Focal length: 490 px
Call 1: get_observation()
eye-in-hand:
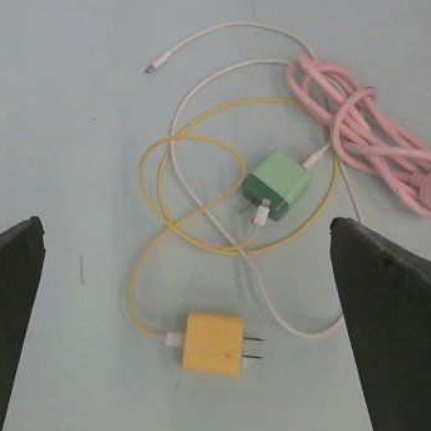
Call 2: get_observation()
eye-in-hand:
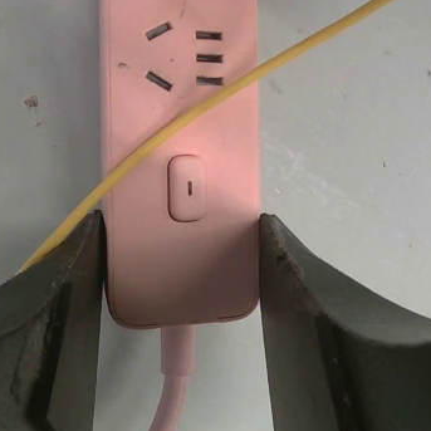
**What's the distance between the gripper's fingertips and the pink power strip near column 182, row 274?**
15 mm

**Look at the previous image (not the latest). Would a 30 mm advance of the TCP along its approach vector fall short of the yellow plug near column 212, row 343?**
Yep

